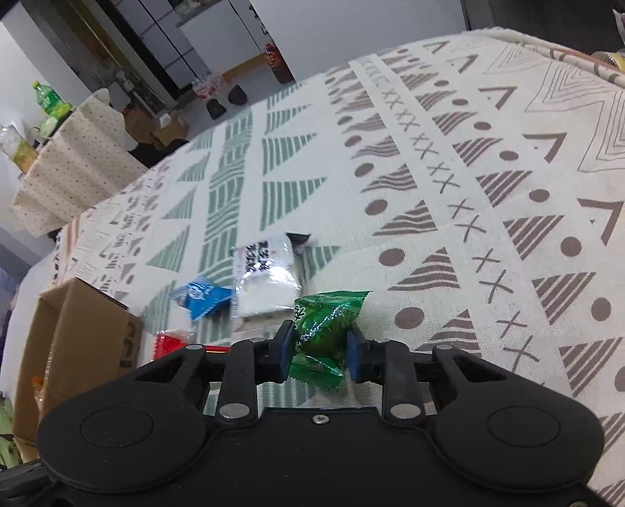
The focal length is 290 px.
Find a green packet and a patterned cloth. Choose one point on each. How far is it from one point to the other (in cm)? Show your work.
Green packet: at (324, 317), depth ≈ 13.0 cm
Patterned cloth: at (452, 176), depth ≈ 20.7 cm
Gap in the image plane ≈ 13.6 cm
Depth gap = 20.7 − 13.0 = 7.7 cm
Straight-line distance = √(gap in the image plane² + depth gap²) = √(13.6² + 7.7²) = 15.6 cm
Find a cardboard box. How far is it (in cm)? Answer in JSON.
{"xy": [83, 337], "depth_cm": 19.2}
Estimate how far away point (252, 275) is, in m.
0.205
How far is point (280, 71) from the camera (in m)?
1.497
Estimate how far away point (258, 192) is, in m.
0.301
